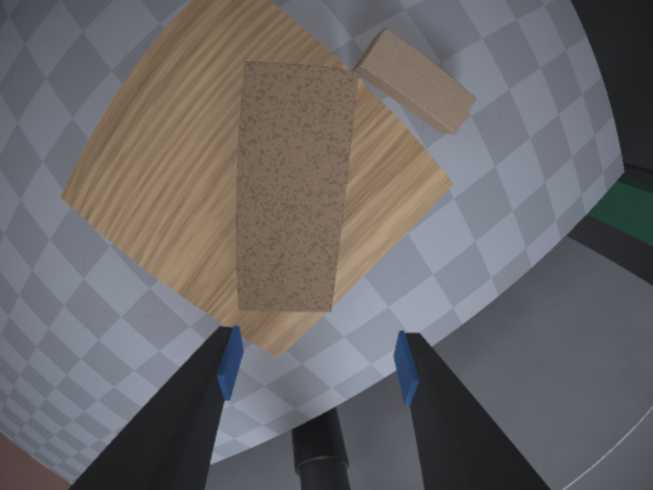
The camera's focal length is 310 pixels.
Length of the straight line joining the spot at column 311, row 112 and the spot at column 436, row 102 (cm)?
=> 10.6
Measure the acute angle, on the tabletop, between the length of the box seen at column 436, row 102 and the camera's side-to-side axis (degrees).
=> 31
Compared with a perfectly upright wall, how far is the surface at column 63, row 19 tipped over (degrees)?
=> 90
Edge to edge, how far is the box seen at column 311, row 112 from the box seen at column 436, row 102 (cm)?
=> 1.1
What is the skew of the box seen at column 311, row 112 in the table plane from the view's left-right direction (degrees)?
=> 84
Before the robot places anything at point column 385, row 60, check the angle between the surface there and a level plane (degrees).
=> 0
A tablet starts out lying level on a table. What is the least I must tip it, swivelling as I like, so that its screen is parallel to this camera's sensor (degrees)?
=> 23
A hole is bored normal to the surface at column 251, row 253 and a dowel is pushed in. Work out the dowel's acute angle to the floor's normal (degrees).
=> 0
